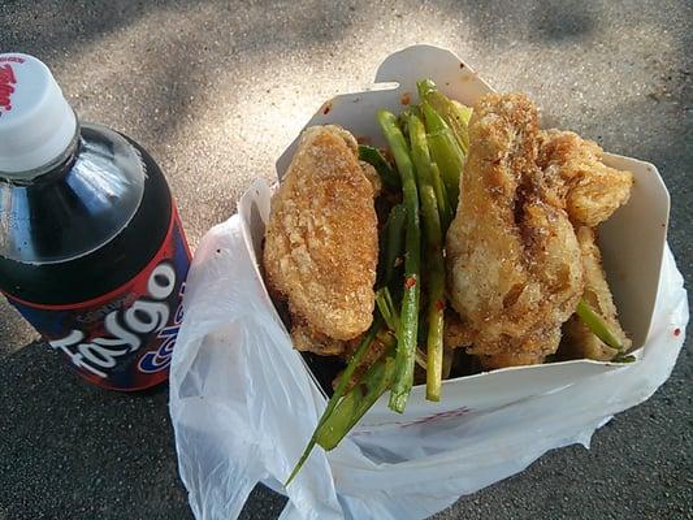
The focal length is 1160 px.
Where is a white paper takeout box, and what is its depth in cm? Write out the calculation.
Position in the image: (618, 237)
Endpoints: (329, 100), (637, 350)
Size in the image = √((637 - 329)² + (350 - 100)²) = 397 px
True size ≈ 14.9 cm
Depth = focal length · true size / size in the image = 1160 · 14.9 / 397 = 43.5 cm
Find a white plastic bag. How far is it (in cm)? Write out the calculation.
Position in the image: (373, 463)
Endpoints: (170, 393), (642, 401)
Size in the image = √((642 - 170)² + (401 - 393)²) = 472 px
True size ≈ 18.7 cm
Depth = focal length · true size / size in the image = 1160 · 18.7 / 472 = 46.0 cm
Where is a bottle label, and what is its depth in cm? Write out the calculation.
Position in the image: (122, 321)
Endpoints: (68, 360), (189, 265)
Size in the image = √((189 - 68)² + (360 - 265)²) = 154 px
True size ≈ 5.9 cm
Depth = focal length · true size / size in the image = 1160 · 5.9 / 154 = 44.4 cm
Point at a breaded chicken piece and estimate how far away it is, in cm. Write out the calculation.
Position in the image: (511, 239)
Endpoints: (501, 96), (519, 362)
Size in the image = √((519 - 501)² + (362 - 96)²) = 267 px
True size ≈ 9.0 cm
Depth = focal length · true size / size in the image = 1160 · 9.0 / 267 = 39.1 cm
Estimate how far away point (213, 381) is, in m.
0.478
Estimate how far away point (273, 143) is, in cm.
58.7
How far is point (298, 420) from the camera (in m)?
0.450
